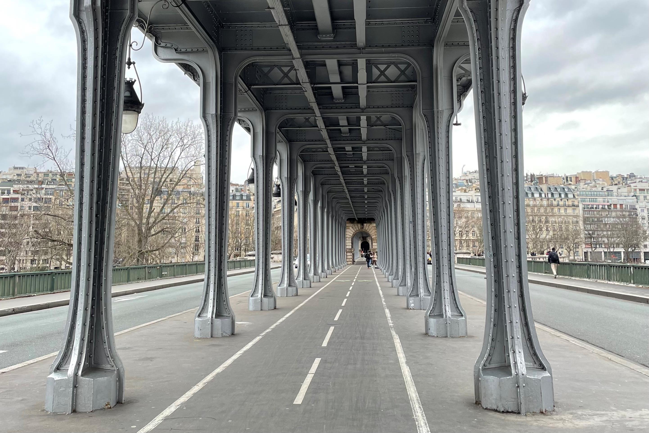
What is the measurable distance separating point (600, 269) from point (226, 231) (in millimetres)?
22838

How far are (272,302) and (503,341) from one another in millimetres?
12926

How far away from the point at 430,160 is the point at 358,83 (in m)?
4.38

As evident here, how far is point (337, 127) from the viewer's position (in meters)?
22.2

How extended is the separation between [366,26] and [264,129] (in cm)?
724

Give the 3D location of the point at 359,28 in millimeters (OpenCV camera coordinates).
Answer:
(835, -4463, 11891)

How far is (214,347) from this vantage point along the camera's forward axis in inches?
420

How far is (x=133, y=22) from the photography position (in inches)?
279

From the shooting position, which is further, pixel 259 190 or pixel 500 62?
pixel 259 190

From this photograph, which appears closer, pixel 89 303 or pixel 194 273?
pixel 89 303

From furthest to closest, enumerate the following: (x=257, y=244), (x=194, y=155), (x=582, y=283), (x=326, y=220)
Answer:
1. (x=326, y=220)
2. (x=194, y=155)
3. (x=582, y=283)
4. (x=257, y=244)

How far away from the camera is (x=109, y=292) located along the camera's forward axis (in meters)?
6.63

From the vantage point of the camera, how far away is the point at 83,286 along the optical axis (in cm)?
638

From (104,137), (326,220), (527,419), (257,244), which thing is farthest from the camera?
(326,220)

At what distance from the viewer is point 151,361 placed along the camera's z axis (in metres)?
9.13

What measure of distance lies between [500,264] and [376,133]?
19961 millimetres

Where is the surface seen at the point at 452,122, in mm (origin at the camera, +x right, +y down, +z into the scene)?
(3480, -2556, 13586)

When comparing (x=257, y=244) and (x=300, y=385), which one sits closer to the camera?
(x=300, y=385)

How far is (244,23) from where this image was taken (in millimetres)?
13258

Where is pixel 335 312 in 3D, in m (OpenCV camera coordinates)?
(0.37, 3.27, 17.06)

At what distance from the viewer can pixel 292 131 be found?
84.9 feet

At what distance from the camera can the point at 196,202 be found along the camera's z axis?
4175cm

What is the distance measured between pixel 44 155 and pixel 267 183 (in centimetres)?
1967
